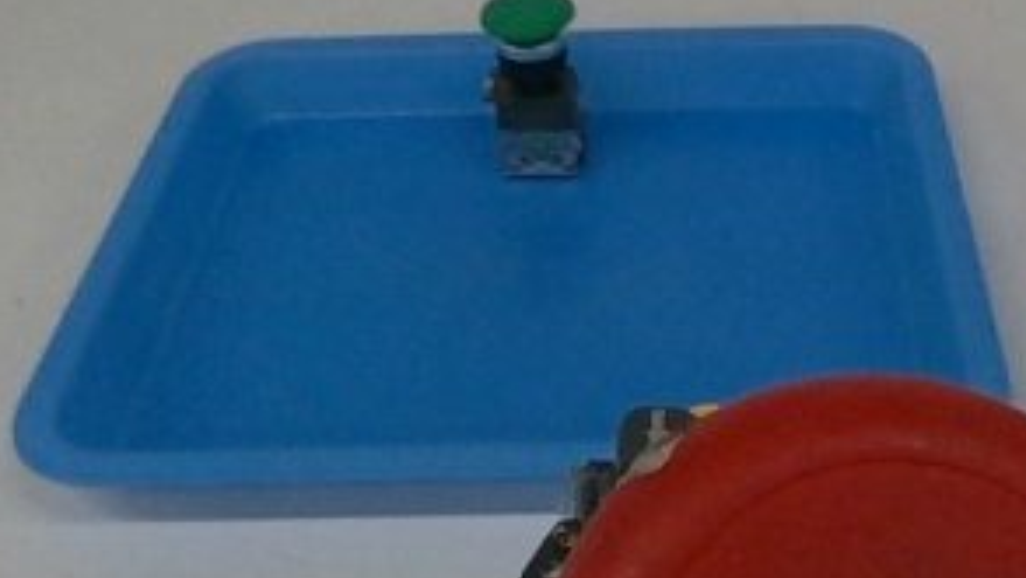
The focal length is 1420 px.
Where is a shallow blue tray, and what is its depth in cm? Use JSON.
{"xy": [327, 299], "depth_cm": 54.0}
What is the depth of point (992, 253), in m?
0.558
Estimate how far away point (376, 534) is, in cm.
45.9
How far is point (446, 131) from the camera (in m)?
0.624
